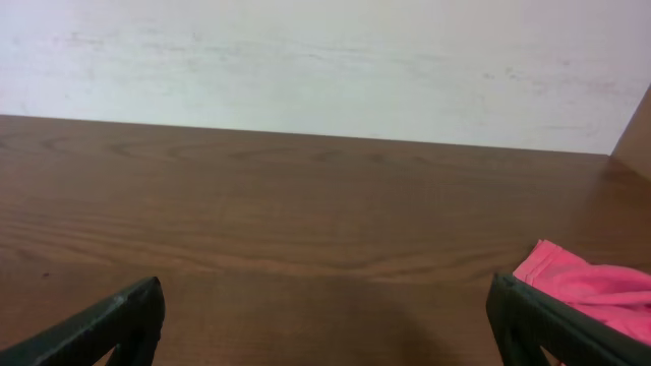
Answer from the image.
The gap from the gripper tips to the garment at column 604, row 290 is around 13.4 inches.
